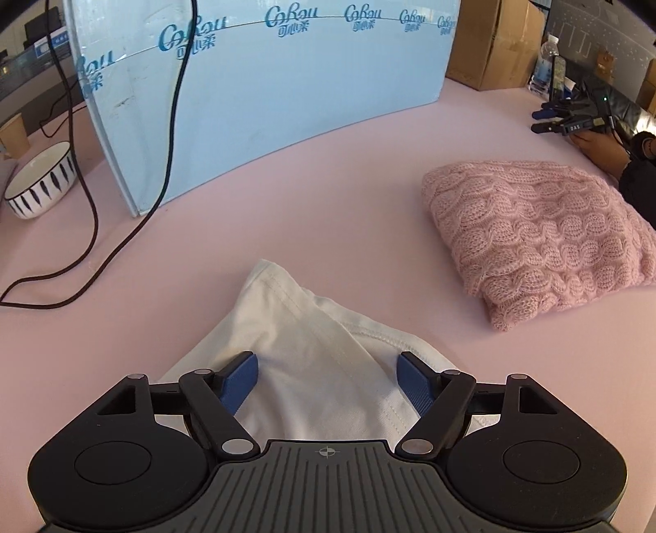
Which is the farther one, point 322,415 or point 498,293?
point 498,293

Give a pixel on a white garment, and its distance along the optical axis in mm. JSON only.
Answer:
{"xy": [311, 361], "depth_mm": 157}

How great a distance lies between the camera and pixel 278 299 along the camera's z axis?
0.177 metres

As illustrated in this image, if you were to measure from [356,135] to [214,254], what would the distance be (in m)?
0.217

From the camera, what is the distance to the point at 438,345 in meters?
0.176

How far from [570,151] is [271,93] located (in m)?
0.532

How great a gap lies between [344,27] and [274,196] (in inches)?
7.36

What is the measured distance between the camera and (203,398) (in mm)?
83

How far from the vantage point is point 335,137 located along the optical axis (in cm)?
31.3

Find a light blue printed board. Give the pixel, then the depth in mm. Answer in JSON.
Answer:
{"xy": [262, 90], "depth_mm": 225}

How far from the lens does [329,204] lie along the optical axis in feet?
0.804

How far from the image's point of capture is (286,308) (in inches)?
6.86

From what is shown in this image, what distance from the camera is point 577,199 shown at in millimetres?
192

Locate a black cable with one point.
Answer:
[94,229]

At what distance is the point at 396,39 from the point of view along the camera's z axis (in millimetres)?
268

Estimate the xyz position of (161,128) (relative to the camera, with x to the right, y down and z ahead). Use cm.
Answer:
(-12.8, -11.8, 18.7)

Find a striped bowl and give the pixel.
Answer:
(39,180)

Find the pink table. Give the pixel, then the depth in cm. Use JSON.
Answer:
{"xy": [328, 205], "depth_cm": 24.4}

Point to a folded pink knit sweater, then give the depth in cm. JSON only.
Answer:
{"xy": [541, 238], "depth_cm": 18.5}

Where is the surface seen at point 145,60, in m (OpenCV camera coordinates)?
(-0.125, -0.152, 0.139)

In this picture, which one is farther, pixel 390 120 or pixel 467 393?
pixel 390 120

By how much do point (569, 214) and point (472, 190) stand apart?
0.313ft

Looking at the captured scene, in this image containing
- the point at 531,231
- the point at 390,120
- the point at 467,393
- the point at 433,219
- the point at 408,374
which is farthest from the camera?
the point at 390,120
